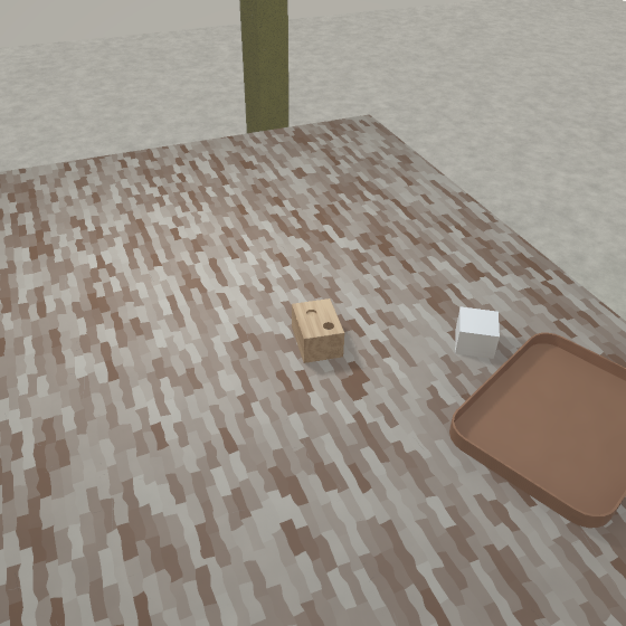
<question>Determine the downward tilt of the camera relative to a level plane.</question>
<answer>approx. 39 degrees</answer>
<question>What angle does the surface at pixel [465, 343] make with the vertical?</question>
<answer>approx. 0 degrees</answer>
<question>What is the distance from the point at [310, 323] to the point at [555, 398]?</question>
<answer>approx. 33.4 cm</answer>
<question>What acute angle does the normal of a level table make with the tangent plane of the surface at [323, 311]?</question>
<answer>approx. 90 degrees</answer>
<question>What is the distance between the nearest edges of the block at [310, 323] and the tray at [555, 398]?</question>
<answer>approx. 17.6 cm</answer>
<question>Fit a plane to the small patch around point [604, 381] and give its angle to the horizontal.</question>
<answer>approx. 0 degrees</answer>
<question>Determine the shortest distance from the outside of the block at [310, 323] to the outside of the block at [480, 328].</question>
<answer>approx. 15.7 cm</answer>
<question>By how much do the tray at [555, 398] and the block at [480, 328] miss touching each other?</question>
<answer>approx. 2.3 cm</answer>
